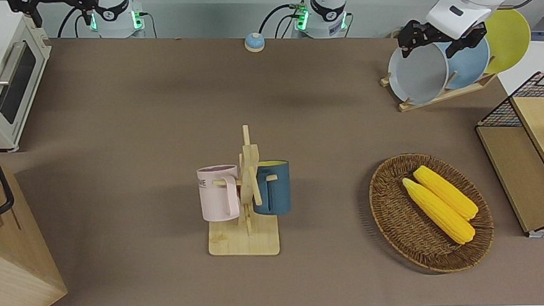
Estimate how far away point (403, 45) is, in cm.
78.0
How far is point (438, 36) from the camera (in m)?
0.739
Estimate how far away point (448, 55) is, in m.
0.817
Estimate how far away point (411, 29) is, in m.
0.744
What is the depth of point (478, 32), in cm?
73.3
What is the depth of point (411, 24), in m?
0.745
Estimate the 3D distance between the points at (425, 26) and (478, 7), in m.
0.122
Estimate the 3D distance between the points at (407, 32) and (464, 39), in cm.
12.8
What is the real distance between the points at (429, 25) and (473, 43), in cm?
11.6
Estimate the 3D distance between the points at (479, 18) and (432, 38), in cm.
11.5
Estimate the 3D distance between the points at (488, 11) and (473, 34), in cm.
13.0
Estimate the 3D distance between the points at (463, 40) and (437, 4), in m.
0.191
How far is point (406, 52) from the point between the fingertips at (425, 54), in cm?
5.2
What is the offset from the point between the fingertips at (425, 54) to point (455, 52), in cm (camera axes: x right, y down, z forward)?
4.7, 0.0, -2.9
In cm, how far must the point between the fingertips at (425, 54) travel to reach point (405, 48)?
6.5
